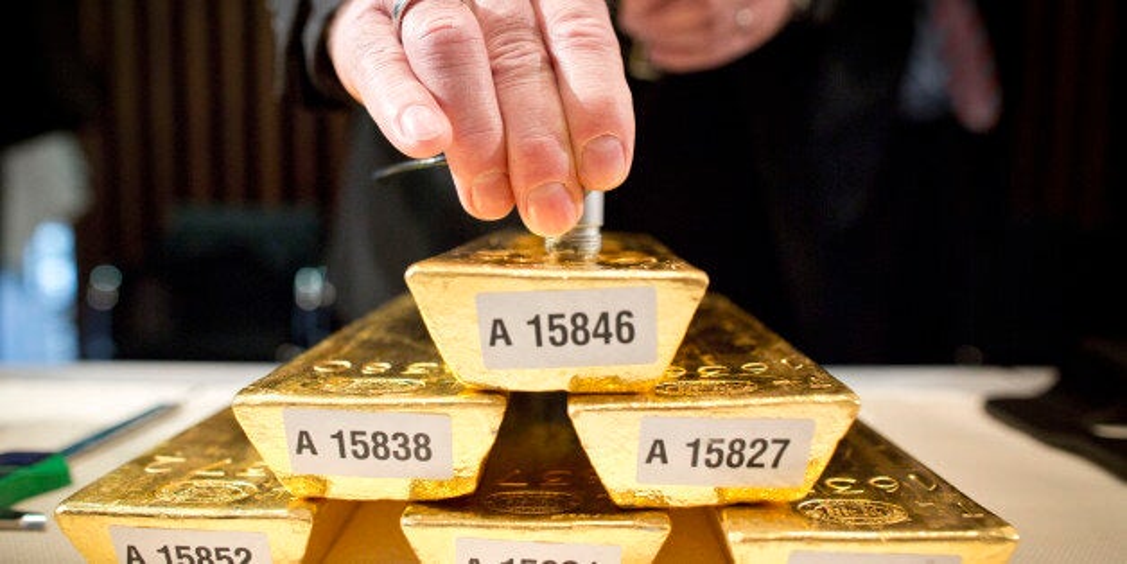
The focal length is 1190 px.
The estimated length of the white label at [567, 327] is 4.9 cm.
